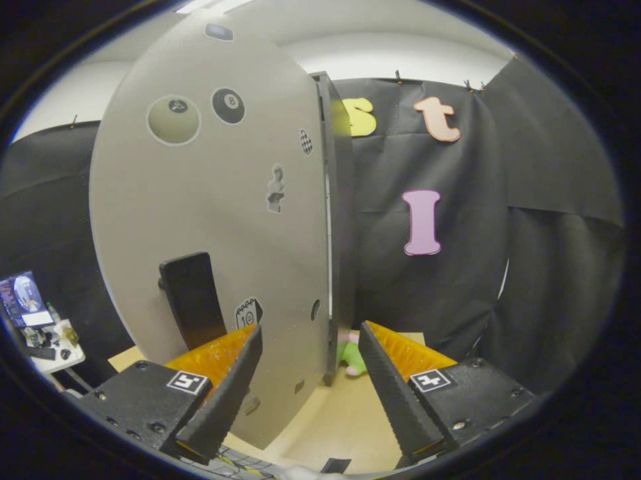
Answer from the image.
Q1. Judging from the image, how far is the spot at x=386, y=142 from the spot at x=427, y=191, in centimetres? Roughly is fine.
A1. Around 29 centimetres.

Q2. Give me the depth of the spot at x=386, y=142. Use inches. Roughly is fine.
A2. Around 32 inches.

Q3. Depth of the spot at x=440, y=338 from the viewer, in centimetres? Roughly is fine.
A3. Around 91 centimetres.

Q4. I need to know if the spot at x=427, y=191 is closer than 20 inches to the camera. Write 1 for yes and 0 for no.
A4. 0

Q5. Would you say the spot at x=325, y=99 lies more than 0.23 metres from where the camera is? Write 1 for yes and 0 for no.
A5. 1

